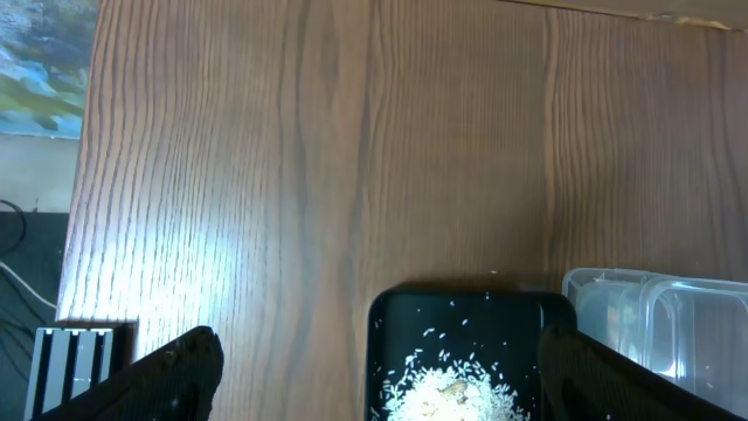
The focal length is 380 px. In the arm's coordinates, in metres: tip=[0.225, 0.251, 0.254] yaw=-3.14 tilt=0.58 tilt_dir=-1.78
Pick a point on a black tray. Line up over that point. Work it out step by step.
Black tray: pixel (507, 316)
Spot straight below the gripper: (335, 278)
Offset right in the picture: about 0.168 m
Offset up in the picture: about -0.036 m
Picture right, in the arm's axes = (cos(yaw), sin(yaw)) = (cos(-3.14), sin(-3.14)) = (-1.000, -0.002)
Picture up, in the arm's axes = (-sin(yaw), cos(yaw)) = (0.002, -1.000)
Move = offset right * picture right + offset up * picture up = 0.168 * (-1.000, -0.002) + (-0.036) * (0.002, -1.000) = (-0.168, 0.036) m
Target = tip + move = (0.225, 0.251) + (-0.168, 0.036) = (0.057, 0.287) m
Distance to move = sqrt((-0.168)^2 + 0.036^2) = 0.172 m
Lined up to begin with (within 0.02 m)? 0.172 >= 0.02, so no
